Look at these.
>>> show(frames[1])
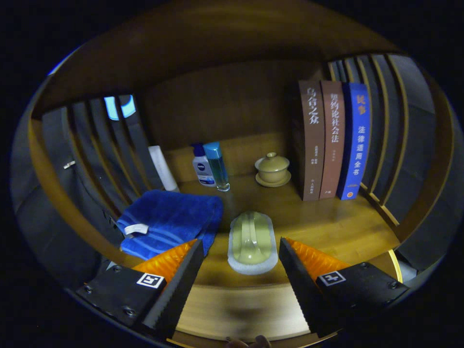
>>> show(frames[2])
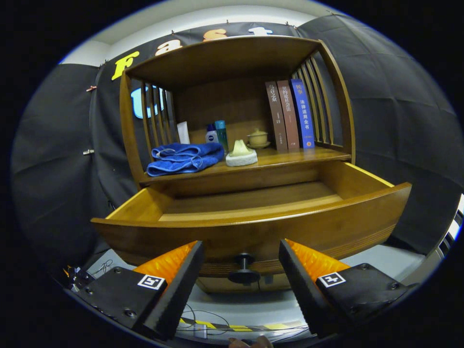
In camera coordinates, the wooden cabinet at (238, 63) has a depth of forty centimetres.
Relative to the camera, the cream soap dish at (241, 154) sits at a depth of thirty-five centimetres.
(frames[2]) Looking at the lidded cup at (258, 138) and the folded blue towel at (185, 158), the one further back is the lidded cup.
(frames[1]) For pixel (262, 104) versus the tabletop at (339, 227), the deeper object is pixel (262, 104).
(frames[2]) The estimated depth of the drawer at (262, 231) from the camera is fourteen centimetres.
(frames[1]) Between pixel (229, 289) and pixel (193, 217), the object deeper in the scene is pixel (193, 217).
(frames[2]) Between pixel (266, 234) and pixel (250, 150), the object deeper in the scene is pixel (250, 150).
